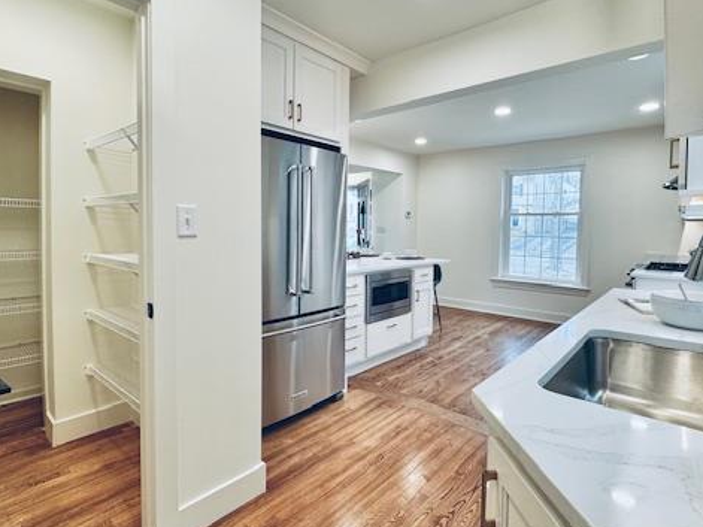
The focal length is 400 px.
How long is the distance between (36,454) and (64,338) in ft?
2.03

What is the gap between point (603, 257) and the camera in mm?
4949

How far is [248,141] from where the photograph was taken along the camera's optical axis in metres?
1.80

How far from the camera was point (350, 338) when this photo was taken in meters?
3.30

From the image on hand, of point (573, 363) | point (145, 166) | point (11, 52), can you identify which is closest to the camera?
point (573, 363)

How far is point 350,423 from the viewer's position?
2.61 m

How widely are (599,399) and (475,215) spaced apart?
512 centimetres

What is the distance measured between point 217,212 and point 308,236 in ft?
3.02

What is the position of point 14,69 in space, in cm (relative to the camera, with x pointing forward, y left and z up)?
(222, 175, 101)

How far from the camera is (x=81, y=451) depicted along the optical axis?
2.33 m

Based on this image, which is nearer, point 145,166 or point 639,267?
point 145,166

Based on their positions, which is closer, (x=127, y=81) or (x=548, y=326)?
(x=127, y=81)

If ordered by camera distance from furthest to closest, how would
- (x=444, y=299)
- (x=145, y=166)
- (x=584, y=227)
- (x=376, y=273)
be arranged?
(x=444, y=299) → (x=584, y=227) → (x=376, y=273) → (x=145, y=166)

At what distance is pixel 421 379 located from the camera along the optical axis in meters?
3.34

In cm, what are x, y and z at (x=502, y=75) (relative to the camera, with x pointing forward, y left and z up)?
(229, -89, 111)

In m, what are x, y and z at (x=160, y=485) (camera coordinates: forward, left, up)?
(1.54, 0.70, -0.82)

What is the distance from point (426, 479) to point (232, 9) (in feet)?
7.60

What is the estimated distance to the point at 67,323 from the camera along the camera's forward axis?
2.46 meters

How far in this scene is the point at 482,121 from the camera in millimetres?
4517

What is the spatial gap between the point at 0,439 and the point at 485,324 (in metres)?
4.77

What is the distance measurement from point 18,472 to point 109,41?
2.44m

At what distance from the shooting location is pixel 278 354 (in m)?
2.49

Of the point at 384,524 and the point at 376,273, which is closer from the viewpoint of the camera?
the point at 384,524
